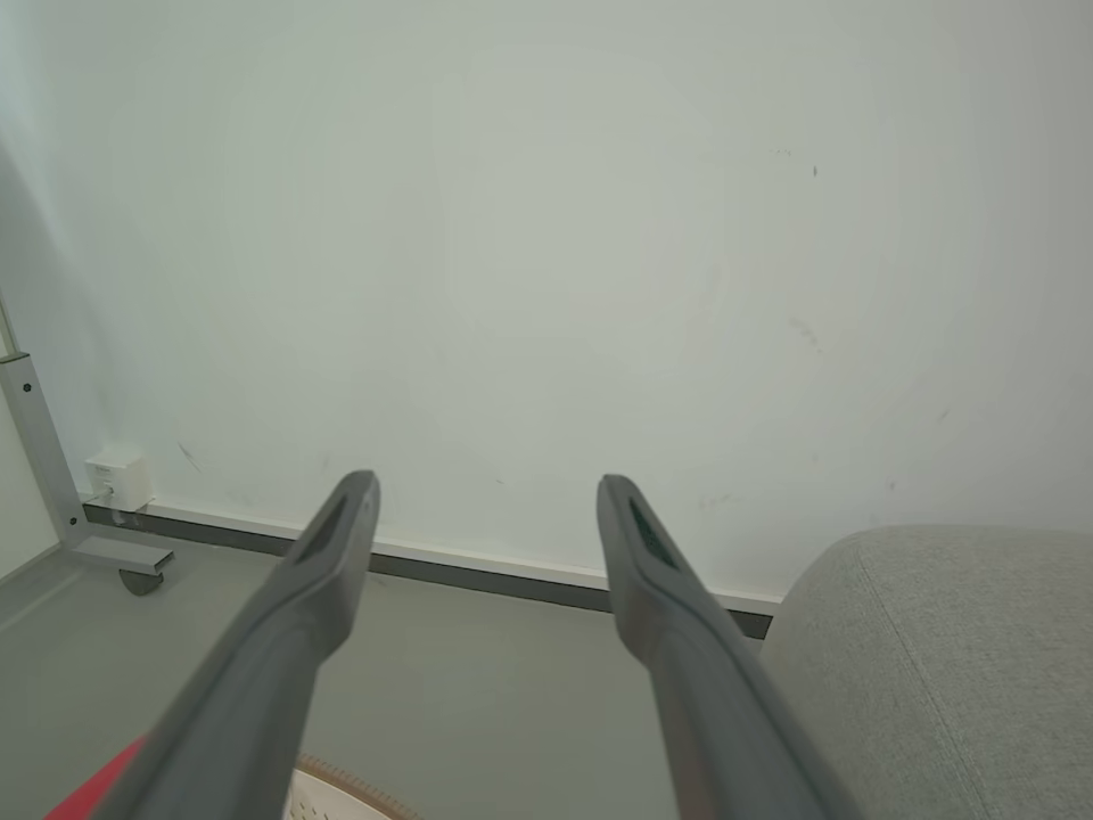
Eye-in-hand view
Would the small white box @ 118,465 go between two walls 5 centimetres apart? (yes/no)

no

